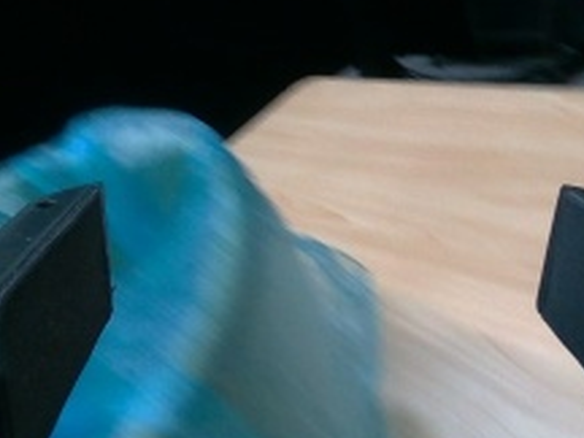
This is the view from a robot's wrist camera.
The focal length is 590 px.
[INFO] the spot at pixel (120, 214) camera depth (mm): 236
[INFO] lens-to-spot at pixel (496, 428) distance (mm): 296
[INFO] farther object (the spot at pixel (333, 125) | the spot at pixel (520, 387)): spot at pixel (333, 125)
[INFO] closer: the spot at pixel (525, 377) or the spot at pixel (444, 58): spot at pixel (525, 377)
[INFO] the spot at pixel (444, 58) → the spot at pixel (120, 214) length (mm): 1588
